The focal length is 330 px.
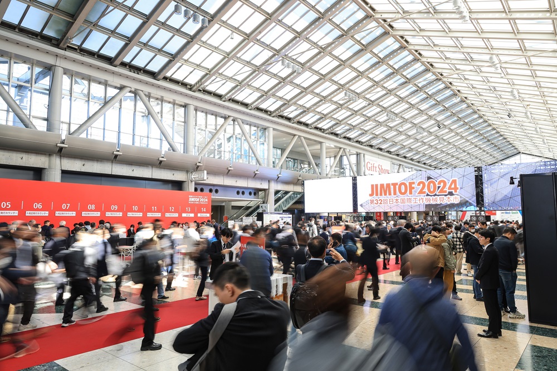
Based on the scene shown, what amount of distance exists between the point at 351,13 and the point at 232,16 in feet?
20.4

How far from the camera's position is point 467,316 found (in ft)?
18.7

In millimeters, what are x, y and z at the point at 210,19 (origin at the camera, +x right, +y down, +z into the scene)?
(-3080, -7554, 15156)

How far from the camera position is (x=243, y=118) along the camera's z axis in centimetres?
2378

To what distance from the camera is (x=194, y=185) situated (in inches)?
852

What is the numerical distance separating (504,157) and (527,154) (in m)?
2.90

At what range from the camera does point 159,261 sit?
4.33 meters

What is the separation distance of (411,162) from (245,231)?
40.4m

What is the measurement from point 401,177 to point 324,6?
34.3ft

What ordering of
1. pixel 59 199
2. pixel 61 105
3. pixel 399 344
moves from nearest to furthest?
1. pixel 399 344
2. pixel 59 199
3. pixel 61 105

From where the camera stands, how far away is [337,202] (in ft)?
74.4

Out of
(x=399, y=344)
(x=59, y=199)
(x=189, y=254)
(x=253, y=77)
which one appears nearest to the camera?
(x=399, y=344)

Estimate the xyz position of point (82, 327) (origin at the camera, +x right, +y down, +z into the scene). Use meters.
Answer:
(-3.08, 2.23, 5.23)

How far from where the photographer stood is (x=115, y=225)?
8000mm

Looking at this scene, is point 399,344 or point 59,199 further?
point 59,199

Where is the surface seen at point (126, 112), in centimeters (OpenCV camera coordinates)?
(-856, -410, 1870)

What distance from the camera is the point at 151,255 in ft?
13.7

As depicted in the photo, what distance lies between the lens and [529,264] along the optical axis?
5.30m

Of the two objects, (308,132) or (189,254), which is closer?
(189,254)

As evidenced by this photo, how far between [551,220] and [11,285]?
25.0ft

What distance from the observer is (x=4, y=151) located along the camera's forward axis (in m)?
14.2

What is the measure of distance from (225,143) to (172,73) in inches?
238

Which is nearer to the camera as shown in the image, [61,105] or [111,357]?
[111,357]
